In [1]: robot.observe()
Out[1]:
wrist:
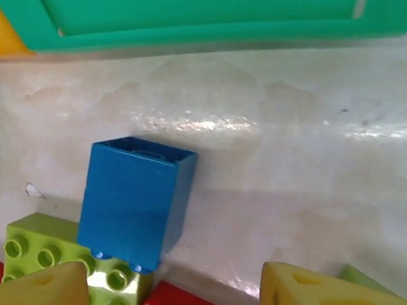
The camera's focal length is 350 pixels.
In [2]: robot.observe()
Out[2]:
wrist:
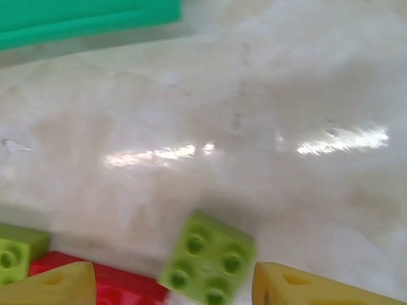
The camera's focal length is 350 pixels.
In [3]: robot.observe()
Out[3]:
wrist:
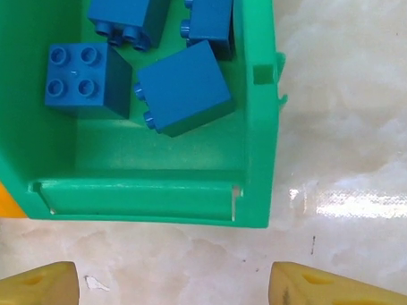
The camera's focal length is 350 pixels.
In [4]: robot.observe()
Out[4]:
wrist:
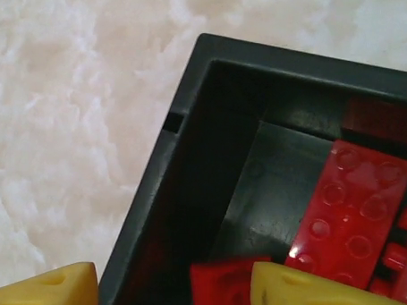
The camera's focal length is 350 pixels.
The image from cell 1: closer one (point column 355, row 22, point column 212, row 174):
Point column 355, row 22.
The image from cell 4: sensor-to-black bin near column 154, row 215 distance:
13 cm.
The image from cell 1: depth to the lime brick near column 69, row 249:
14 cm.
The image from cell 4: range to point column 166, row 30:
23 cm.
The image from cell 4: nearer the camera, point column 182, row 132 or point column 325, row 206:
Point column 182, row 132.
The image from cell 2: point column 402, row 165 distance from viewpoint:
15 cm.
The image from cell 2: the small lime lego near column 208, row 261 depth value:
14 cm.
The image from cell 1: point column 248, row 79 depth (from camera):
14 cm.
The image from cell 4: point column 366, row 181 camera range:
15 cm.
